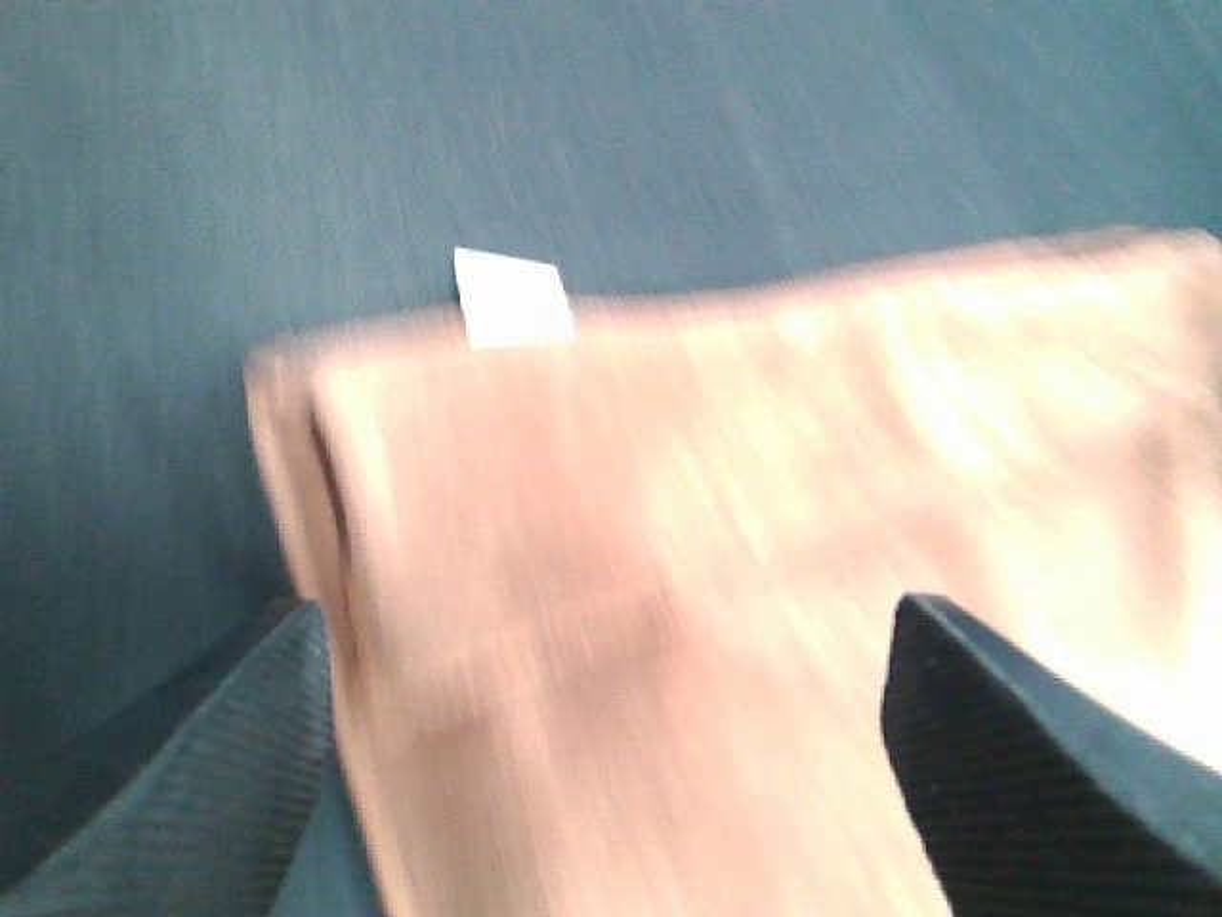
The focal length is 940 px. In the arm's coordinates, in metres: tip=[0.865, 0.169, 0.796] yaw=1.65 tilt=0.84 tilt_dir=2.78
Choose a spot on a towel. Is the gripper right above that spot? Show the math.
Towel: at (764, 537)
Spot straight below the gripper: (446, 703)
Offset right in the image ≈ 0.074 m
Offset up in the image ≈ 0.040 m
Image right, in the arm's axes = (cos(yaw), sin(yaw)) = (cos(1.65), sin(1.65)) = (-0.079, 0.997)
Image up, in the arm's axes = (-sin(yaw), cos(yaw)) = (-0.997, -0.079)
Move = offset right × image right + offset up × image up = 0.074 × (-0.079, 0.997) + 0.040 × (-0.997, -0.079) = (-0.046, 0.071) m
Goal = tip + move = (0.865, 0.169) + (-0.046, 0.071) = (0.819, 0.240) m
Length of the move = √((-0.046)² + 0.071²) = 0.085 m
Lined up (within 0.02 m)? 0.085 ≥ 0.02, so no
